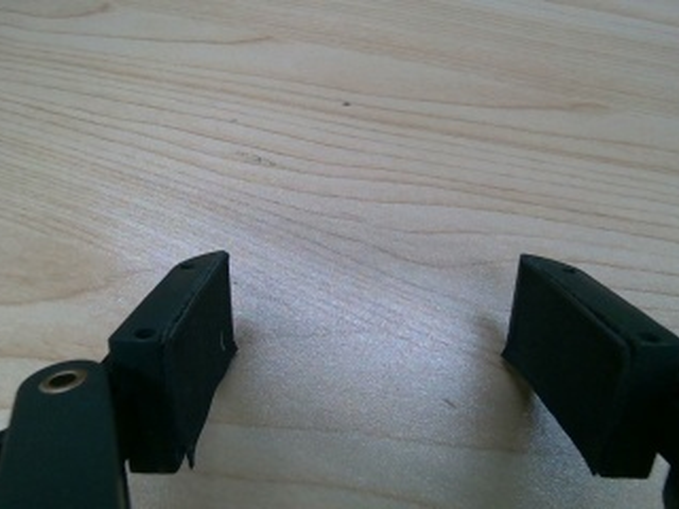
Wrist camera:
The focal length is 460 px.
<question>Estimate how far the point at (590, 166) lies from the point at (257, 147) in the physical scene. (Unit: centimetres) Leave out the unit.</question>
<answer>9.7</answer>
<question>Give the depth of the point at (257, 147) relative to the camera. (Unit: centimetres) Leave out the unit.</question>
<answer>13.6</answer>
<question>Say which is nearer to the lens: the point at (520, 151) or the point at (610, 431).</question>
<answer>point at (610, 431)</answer>
<question>is the point at (257, 457) behind the point at (503, 155) depth-wise</question>
<answer>nope</answer>
<question>How much distance separates the camera from the point at (590, 166), in centimetres? Leave out the unit.</question>
<answer>13.4</answer>
<question>Work out how far the point at (64, 94) is from the camera's viewpoint. (Unit: centimetres) Leave out the unit.</question>
<answer>14.6</answer>
<question>So how far is the point at (503, 155) from the point at (520, 151), in centimetres? Leave out the unit.</question>
<answer>0.6</answer>
